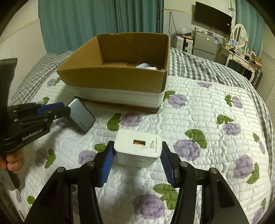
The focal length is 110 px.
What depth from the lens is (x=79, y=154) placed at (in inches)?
6.86

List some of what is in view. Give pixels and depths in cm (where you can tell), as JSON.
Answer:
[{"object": "open box", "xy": [112, 77], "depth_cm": 15.5}, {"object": "wall TV", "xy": [213, 17]}, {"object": "flowered white quilt", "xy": [197, 112], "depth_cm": 20.1}, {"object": "small fridge", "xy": [204, 43], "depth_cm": 108.1}]

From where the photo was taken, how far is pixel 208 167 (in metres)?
0.129

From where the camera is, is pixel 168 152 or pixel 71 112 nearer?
pixel 168 152

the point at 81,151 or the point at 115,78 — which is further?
the point at 81,151

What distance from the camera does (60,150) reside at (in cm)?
17.2

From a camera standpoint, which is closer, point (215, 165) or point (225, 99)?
point (215, 165)

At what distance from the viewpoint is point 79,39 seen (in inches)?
36.76

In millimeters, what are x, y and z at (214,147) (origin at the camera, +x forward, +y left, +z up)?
(144, -136, -56)

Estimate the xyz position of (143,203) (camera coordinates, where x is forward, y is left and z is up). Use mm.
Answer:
(114, -9, -126)

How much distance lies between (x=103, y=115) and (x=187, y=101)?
193 mm

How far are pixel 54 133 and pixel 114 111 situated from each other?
0.157 meters

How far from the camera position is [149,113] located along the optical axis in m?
0.216

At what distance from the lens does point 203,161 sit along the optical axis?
0.138 m

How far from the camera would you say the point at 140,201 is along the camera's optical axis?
117 millimetres

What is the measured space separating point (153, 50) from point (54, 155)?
0.363m

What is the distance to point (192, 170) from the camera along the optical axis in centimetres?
6.5

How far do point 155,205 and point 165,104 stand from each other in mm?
195
